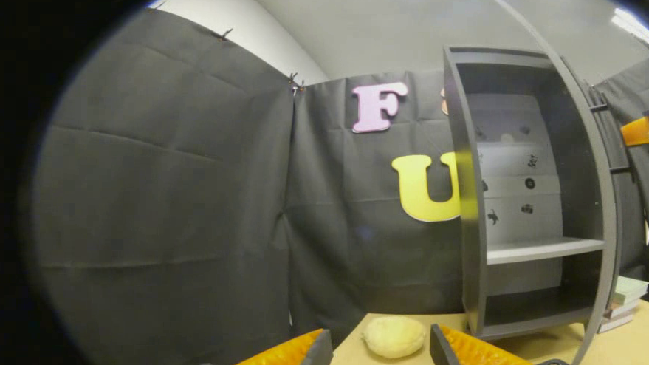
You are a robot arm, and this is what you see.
1. If I'm looking through this camera, how far away is point (362,321)?
a) 42.5 centimeters
b) 148.8 centimeters
c) 79.5 centimeters
d) 22.7 centimeters
c
2. Please report the distance between the lens and point (235,75).
a) 56.8 centimeters
b) 98.2 centimeters
b
3. Determine whether point (402,64) is positioned farther from the camera than point (389,136).
a) Yes
b) No
a
4. Work out how far point (374,162) is from the camera's viewpoint.
a) 103.2 centimeters
b) 59.4 centimeters
a
5. How far from point (402,64) is point (235,75)?
a) 789.8 centimeters
b) 219.2 centimeters
c) 416.0 centimeters
b
6. Which one is closer to the lens, point (548,63) or point (454,296), in this image?
a) point (548,63)
b) point (454,296)
a
